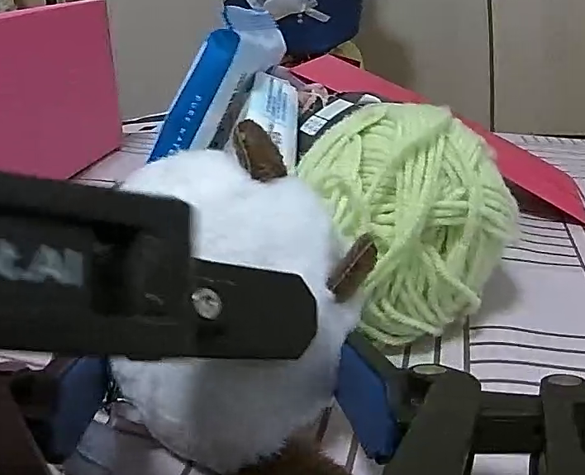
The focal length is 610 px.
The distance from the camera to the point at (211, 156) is 0.15 m.
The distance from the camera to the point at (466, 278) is 0.19 m.
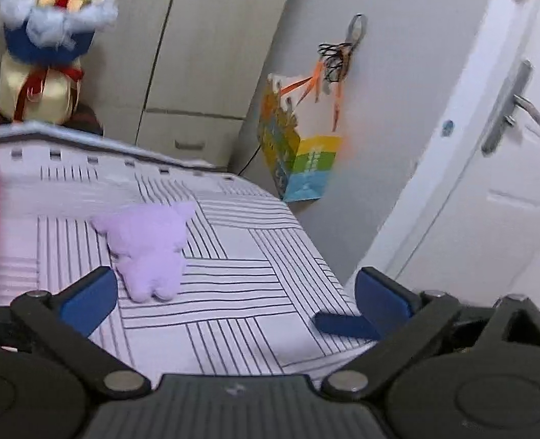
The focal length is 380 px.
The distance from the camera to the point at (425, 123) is 0.66 m.
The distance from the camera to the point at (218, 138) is 1.22 m.
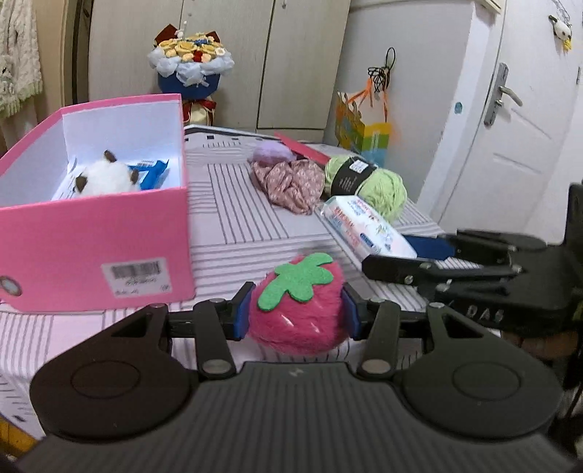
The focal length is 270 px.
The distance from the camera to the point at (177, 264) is 0.18 m.
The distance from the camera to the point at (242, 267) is 0.26 m.
